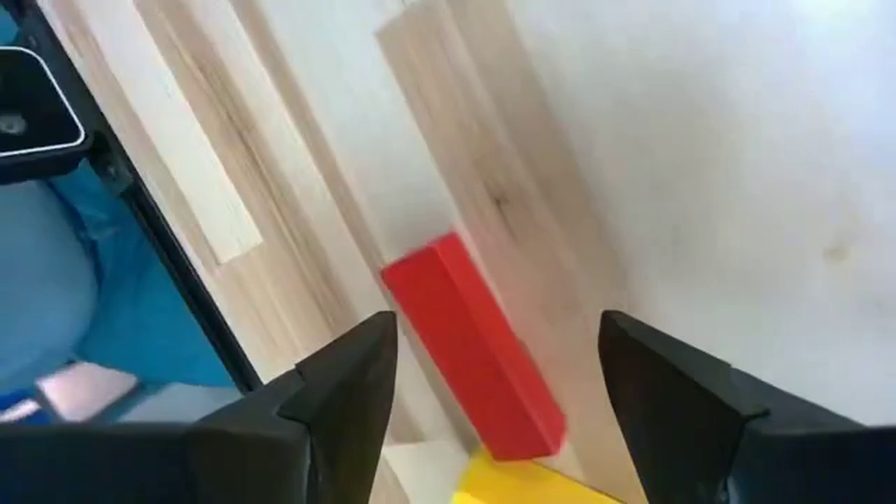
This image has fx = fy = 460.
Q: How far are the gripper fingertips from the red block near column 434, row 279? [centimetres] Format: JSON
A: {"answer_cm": 2.7}
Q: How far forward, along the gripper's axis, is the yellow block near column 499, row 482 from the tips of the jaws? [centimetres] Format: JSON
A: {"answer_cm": 1.8}
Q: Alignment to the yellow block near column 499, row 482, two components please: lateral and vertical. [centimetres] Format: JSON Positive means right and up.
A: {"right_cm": 0.4, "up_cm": -6.8}
